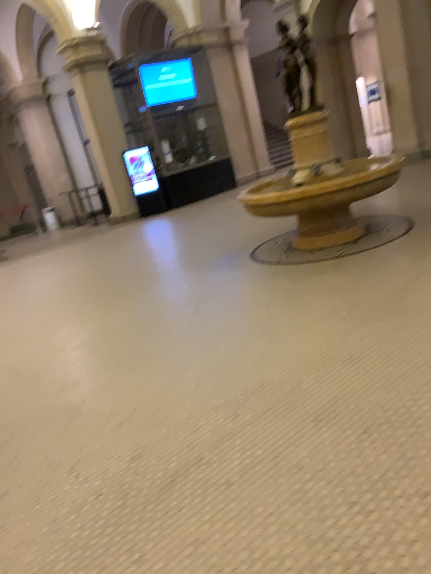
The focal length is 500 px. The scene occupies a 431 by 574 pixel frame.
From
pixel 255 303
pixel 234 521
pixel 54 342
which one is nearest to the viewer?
pixel 234 521

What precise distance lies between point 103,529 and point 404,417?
1.50 m

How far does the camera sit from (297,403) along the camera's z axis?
2789 mm

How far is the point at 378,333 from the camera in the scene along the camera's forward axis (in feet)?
11.1

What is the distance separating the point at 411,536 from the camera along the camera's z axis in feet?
5.77

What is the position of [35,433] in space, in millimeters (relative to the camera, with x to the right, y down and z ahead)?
(-1161, 950, 3199)

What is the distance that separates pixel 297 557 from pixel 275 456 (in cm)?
60

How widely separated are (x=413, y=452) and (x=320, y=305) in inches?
81.2

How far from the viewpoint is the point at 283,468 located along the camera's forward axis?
7.46 ft

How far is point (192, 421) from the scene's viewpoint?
2.86 m

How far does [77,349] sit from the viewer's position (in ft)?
14.9

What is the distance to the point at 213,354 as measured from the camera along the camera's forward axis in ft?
12.2

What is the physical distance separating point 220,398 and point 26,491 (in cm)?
118

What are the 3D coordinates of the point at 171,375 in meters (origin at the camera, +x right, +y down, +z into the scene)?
(-0.32, 0.63, 3.54)

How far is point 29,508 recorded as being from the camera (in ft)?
8.07

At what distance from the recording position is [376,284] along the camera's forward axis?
4.33m

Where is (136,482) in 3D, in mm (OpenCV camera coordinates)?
(-390, 963, 2437)

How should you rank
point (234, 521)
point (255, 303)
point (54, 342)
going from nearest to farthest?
point (234, 521)
point (255, 303)
point (54, 342)

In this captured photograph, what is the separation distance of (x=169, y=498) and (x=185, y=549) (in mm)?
335

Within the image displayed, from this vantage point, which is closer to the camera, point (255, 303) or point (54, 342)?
point (255, 303)

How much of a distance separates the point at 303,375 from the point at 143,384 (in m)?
1.15
